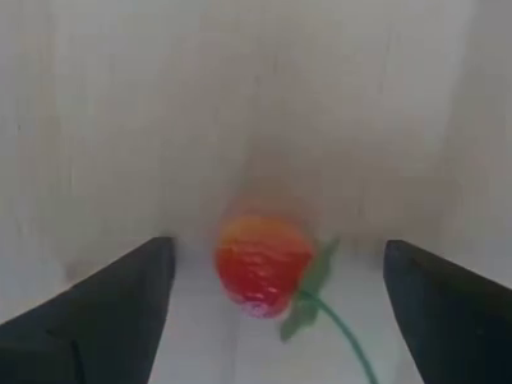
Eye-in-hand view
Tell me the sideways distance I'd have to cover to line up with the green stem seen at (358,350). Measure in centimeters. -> 2.3 centimeters right
